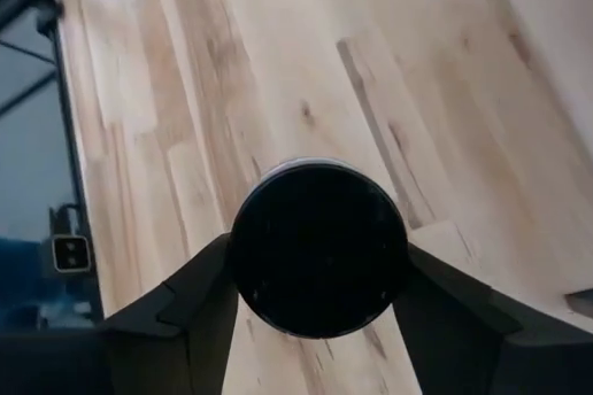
Operator: I need the distance between the fingertips and the round dark lid.
Robot: 0.019m.
